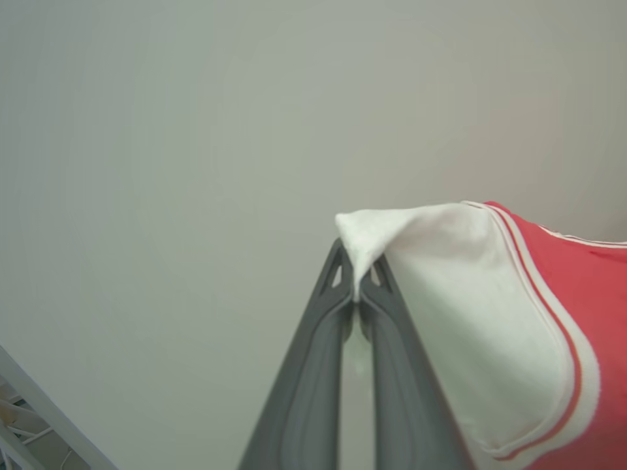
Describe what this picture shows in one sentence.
A gripper with two dark grey fingers is pinching the edge of a piece of fabric in front of a plain, pale background.

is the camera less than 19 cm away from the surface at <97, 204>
no

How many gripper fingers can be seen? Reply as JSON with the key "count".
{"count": 2}

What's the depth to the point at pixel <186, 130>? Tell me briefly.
Roughly 34.1 cm from the viewpoint.

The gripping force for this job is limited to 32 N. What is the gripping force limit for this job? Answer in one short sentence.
The gripping force limit is 32 N.

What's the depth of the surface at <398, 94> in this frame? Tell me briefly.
33.3 cm, roughly.

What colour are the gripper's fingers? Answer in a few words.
Dark grey

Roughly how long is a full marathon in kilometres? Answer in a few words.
About 42 kilometres

